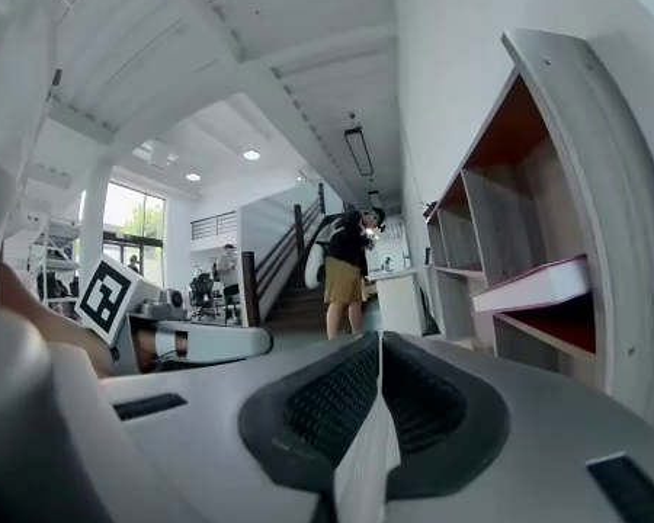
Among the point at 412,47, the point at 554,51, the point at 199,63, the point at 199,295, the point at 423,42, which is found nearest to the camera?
the point at 554,51

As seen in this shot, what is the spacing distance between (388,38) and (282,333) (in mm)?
3910

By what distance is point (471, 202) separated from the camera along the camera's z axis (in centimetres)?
32.7

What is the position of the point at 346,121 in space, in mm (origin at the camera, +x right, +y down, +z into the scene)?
(178, -1700, 2335)

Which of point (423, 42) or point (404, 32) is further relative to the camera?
point (404, 32)

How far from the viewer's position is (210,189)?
759.4 centimetres

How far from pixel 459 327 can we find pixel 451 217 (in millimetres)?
567

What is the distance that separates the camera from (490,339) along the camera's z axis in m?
0.656

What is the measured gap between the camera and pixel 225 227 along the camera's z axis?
744.3 cm

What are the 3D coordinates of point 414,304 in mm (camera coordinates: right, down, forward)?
(662, 349, 1606)

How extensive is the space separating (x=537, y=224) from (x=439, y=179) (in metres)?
0.833

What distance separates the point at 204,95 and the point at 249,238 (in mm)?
2373

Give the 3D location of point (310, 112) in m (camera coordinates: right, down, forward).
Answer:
(-0.260, -1.668, 2.174)

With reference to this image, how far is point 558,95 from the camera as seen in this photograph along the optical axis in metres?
0.085

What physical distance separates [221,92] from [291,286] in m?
3.467

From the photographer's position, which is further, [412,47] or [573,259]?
[412,47]

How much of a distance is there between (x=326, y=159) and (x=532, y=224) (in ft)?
10.588

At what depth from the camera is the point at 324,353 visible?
0.300 feet

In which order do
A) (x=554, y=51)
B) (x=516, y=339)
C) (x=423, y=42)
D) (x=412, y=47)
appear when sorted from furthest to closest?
1. (x=412, y=47)
2. (x=423, y=42)
3. (x=516, y=339)
4. (x=554, y=51)

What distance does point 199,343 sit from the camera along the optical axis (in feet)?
0.569

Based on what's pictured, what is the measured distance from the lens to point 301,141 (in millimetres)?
2490

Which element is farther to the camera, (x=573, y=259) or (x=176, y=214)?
(x=176, y=214)

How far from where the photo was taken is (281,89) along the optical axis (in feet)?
5.737
